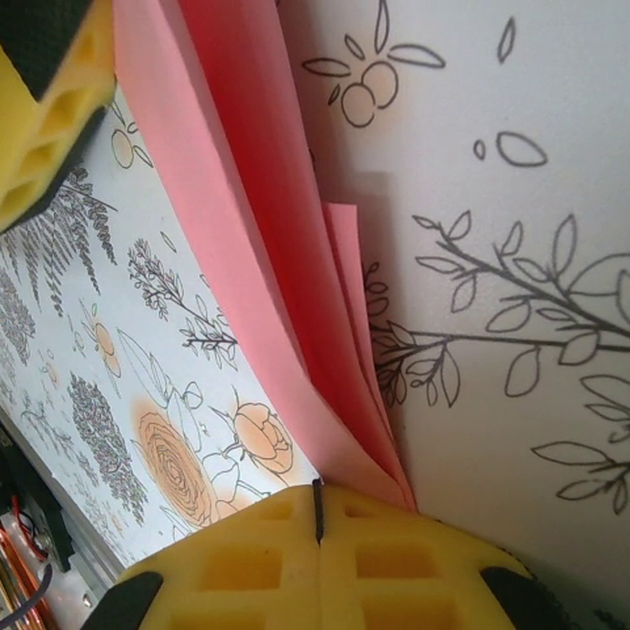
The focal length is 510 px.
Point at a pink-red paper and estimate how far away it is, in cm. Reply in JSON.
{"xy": [201, 64], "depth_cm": 6.8}
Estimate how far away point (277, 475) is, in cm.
10.5
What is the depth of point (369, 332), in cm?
7.0
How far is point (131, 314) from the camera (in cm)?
13.0
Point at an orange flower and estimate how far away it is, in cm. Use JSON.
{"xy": [263, 433], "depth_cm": 10.3}
